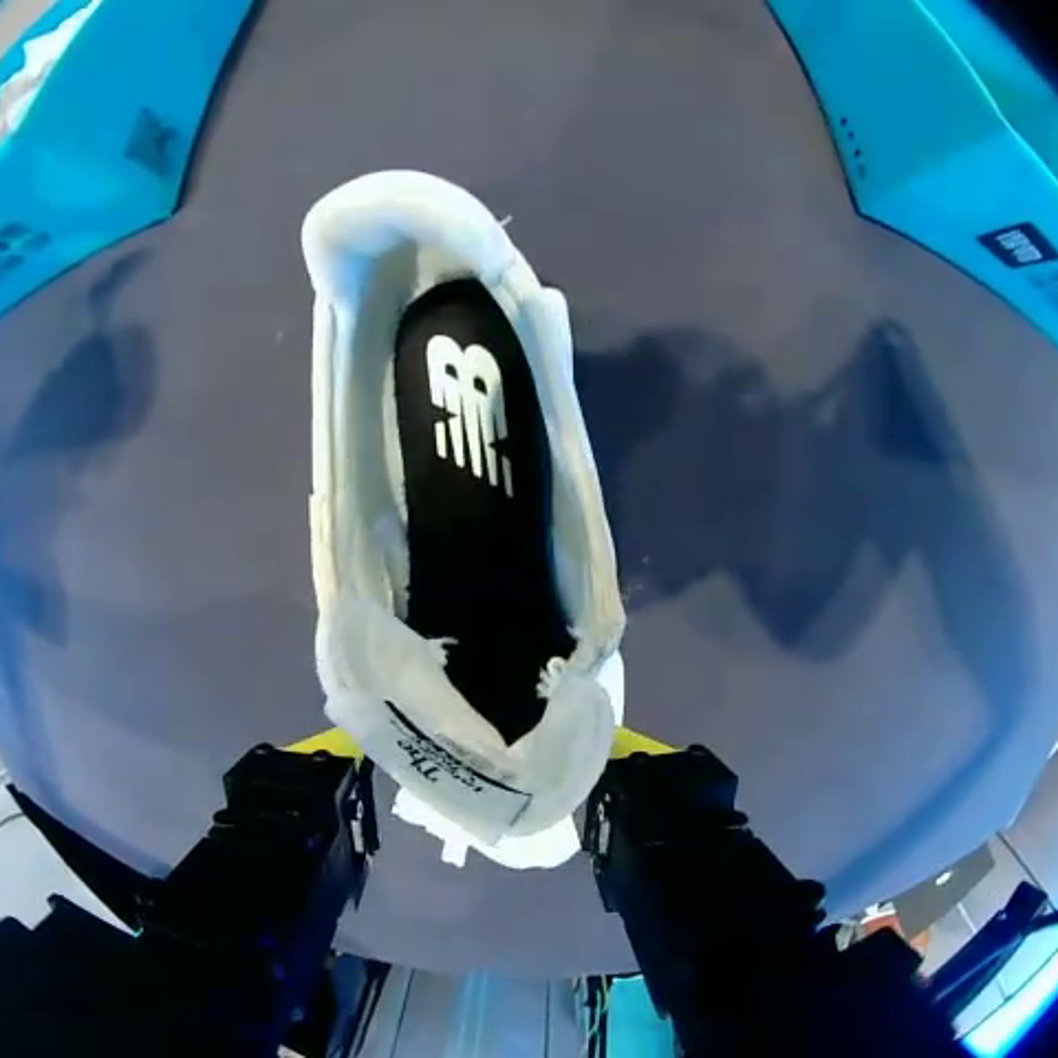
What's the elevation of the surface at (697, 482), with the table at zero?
Its height is 0.0cm.
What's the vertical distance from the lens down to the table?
It's 20.8cm up.
